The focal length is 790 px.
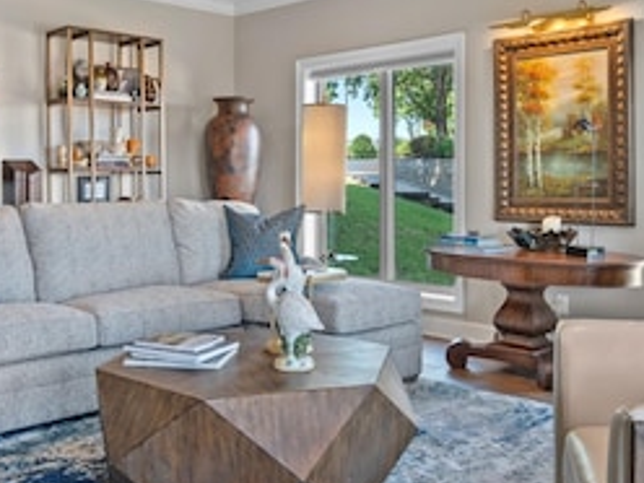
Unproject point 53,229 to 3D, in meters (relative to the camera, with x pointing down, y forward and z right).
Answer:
(-0.06, 4.04, -1.39)

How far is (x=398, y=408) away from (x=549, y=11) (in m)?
3.04

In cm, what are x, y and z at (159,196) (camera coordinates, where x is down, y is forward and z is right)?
(-36, 620, -129)

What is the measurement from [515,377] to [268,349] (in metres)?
1.96

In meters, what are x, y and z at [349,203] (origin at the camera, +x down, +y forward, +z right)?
(-0.30, 6.17, 0.20)

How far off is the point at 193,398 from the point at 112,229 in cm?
217

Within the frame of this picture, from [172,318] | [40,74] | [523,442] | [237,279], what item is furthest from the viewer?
[40,74]

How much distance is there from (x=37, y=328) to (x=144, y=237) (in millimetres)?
1133

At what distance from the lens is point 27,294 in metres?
3.83

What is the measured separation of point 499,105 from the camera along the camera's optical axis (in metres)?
4.98

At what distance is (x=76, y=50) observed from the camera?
18.7ft

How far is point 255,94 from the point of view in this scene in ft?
21.5

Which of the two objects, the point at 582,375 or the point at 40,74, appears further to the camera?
the point at 40,74

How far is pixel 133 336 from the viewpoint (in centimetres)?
372

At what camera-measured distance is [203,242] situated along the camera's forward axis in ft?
15.2

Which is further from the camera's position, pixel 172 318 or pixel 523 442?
pixel 172 318

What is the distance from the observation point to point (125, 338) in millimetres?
3696

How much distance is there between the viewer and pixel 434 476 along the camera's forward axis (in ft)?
9.38

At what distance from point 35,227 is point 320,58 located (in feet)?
9.29

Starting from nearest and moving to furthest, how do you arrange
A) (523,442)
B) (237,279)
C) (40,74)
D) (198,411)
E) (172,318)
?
1. (198,411)
2. (523,442)
3. (172,318)
4. (237,279)
5. (40,74)

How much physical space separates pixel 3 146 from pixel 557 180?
3632mm

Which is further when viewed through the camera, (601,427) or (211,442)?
(211,442)

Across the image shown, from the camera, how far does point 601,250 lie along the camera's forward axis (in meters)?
4.19
